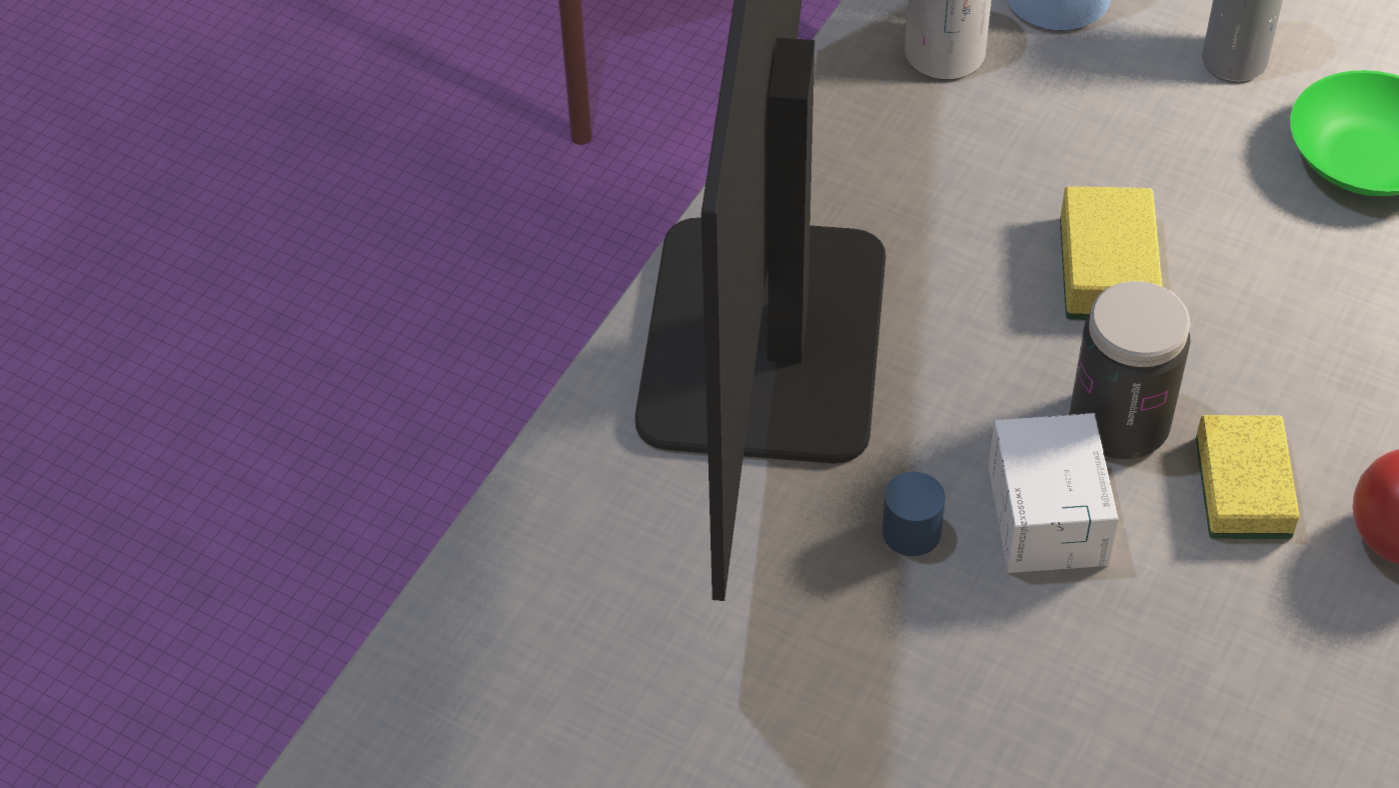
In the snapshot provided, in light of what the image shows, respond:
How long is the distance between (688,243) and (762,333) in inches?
4.16

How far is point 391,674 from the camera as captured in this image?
1.56 m

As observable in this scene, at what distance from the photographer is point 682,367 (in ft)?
5.60

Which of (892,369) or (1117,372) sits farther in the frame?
(892,369)

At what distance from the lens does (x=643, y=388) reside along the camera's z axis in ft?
5.56

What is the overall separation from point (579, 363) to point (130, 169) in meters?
1.46

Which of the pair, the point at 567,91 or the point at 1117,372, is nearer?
the point at 1117,372

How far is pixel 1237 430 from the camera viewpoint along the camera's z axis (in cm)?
163.9

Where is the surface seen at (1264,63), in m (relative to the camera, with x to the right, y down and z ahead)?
(0.456, -0.266, 1.880)

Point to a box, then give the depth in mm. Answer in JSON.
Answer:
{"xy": [1052, 493], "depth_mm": 1573}

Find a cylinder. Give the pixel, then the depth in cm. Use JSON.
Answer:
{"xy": [913, 513], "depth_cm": 158.2}

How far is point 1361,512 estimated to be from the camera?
1.57 meters

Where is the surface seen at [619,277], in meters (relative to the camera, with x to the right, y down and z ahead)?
(-0.099, -0.144, 2.876)

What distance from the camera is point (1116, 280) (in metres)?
1.71

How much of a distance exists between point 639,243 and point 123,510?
70.8cm

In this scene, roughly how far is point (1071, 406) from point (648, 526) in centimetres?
31.5

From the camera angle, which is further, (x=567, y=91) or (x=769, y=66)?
(x=567, y=91)

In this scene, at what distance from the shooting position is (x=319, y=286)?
113.27 inches

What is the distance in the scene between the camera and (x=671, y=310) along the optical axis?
1.74m
